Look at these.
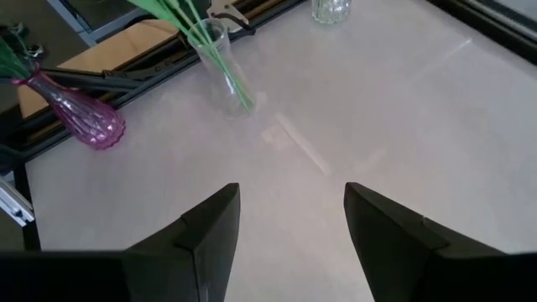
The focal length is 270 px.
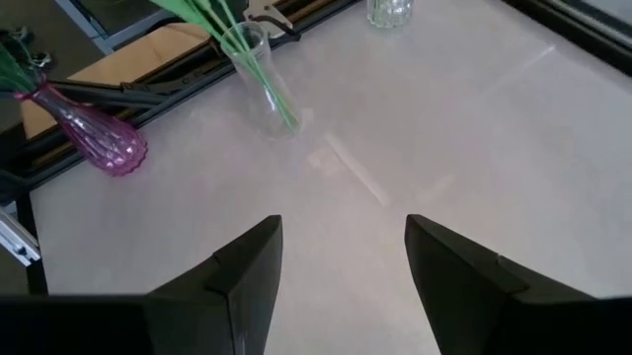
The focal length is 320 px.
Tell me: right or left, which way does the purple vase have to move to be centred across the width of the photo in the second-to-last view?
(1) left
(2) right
(2) right
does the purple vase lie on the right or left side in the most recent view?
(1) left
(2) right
(1) left
